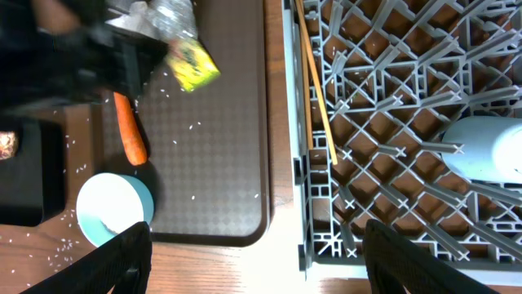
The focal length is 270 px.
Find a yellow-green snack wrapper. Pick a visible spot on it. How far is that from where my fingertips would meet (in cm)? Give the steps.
Where the fingertips would meet: pixel (257, 243), depth ~ 9.5 cm
Yellow-green snack wrapper: pixel (189, 60), depth ~ 39.5 cm
Ahead = object depth - fingertip depth = 39.5 - 9.5 = 30.0 cm
Right of the fingertips ~ -10.3 cm
Down from the fingertips ~ -16.1 cm
Straight-line distance = sqrt(ahead**2 + right**2 + down**2) = sqrt(30.0**2 + (-10.3)**2 + (-16.1)**2) = 35.6 cm
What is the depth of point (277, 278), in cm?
39.3
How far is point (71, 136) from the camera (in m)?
0.465
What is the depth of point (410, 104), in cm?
33.7
